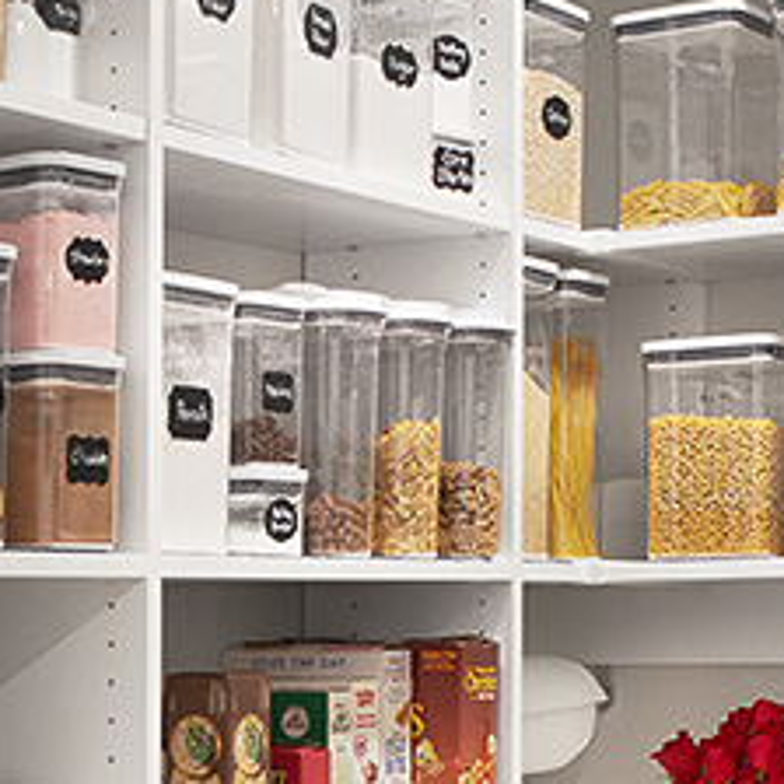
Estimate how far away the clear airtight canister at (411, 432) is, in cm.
275.2
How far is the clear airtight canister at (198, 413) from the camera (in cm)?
240.2
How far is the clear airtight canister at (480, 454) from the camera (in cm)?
285.2
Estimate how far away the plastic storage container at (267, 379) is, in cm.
256.4
